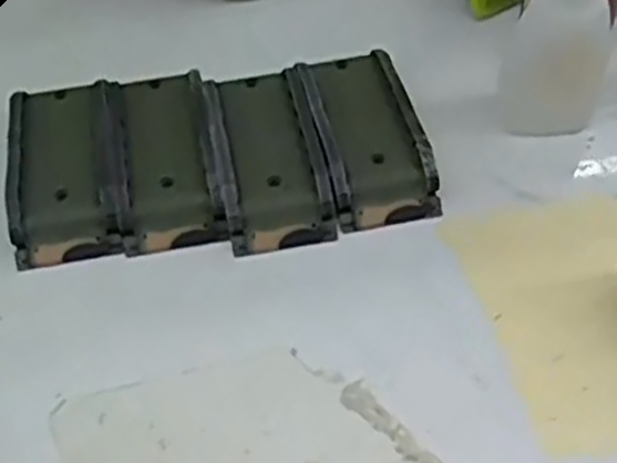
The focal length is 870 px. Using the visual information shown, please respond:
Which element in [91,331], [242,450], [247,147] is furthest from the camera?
[247,147]

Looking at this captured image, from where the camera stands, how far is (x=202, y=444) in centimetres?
30.2

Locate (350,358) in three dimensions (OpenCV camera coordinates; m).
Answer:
(0.015, 0.047, 0.321)

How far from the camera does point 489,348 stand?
0.321 meters

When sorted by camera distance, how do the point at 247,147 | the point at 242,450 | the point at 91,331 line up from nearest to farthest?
the point at 242,450 < the point at 91,331 < the point at 247,147

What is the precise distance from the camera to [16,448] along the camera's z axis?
30.3cm

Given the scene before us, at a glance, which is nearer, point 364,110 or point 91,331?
point 91,331

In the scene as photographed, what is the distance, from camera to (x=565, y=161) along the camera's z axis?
0.384 m

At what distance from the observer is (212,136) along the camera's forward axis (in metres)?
0.371

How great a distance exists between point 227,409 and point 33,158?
145 millimetres

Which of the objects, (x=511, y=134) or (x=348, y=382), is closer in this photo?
(x=348, y=382)

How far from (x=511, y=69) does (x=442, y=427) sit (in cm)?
16.7

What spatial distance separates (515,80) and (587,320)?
115 millimetres

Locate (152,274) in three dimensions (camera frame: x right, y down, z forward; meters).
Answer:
(-0.062, 0.017, 0.348)

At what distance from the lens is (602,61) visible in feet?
1.203

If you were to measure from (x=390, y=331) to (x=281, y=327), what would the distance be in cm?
4.1

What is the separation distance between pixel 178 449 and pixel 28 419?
0.057 metres

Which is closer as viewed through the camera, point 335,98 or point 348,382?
point 348,382

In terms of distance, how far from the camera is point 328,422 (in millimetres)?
306

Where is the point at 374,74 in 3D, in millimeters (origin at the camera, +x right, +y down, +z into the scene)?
(30, -71, 398)

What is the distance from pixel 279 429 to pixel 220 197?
0.325 feet

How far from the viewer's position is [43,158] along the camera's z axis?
0.374m

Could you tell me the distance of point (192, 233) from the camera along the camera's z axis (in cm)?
35.7
